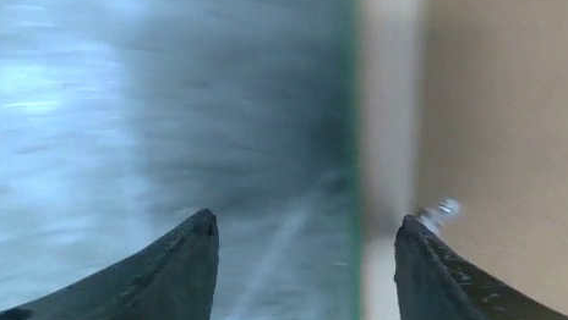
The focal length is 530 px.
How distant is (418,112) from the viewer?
15.1 centimetres

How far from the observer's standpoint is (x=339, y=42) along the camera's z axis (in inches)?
5.68

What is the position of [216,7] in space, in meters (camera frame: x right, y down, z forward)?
(-0.017, -0.039, 0.137)

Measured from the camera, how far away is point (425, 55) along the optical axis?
0.468 feet

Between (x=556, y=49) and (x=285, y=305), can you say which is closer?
(x=556, y=49)

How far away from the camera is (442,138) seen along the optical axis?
155 mm

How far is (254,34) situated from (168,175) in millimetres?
49

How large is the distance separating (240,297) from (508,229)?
9.4 cm

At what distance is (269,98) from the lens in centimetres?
15.0

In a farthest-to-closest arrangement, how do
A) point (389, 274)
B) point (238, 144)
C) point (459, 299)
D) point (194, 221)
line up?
point (389, 274) → point (238, 144) → point (194, 221) → point (459, 299)

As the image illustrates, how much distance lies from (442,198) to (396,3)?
6.5cm

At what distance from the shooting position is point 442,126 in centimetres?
15.3

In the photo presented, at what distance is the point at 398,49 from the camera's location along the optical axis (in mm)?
140

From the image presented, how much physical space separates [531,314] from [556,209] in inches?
4.28

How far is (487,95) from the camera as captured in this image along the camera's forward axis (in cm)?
14.9

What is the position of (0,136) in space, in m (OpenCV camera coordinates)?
(-0.075, -0.006, 0.147)

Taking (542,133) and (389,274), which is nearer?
(542,133)

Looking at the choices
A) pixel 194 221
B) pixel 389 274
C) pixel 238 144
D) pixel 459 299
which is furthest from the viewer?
pixel 389 274

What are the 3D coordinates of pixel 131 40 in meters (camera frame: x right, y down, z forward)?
(-0.039, -0.030, 0.138)

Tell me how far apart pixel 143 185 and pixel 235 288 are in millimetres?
49

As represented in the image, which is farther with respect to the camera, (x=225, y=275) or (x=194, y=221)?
(x=225, y=275)

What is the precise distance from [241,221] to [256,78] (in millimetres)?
47

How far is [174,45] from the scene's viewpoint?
140mm
